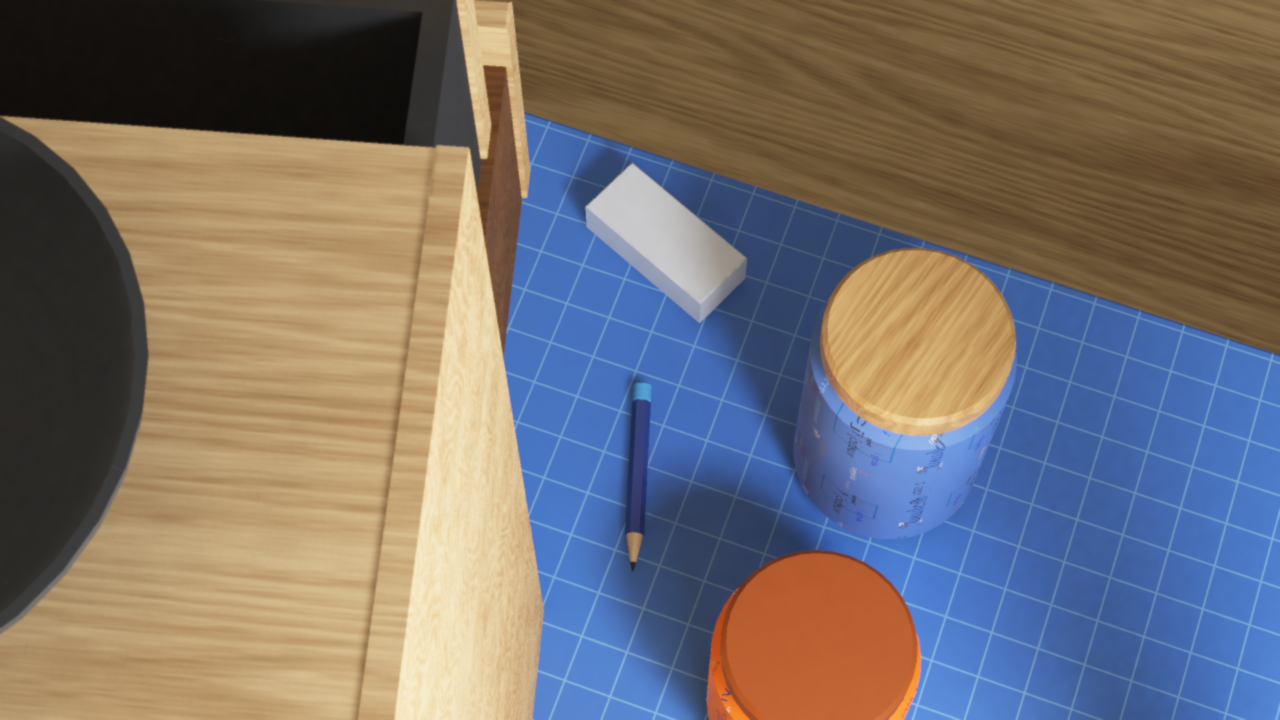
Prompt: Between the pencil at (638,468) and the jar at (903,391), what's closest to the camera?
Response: the jar

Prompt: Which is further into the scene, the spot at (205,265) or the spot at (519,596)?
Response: the spot at (519,596)

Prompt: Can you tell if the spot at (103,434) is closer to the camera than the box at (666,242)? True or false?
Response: true

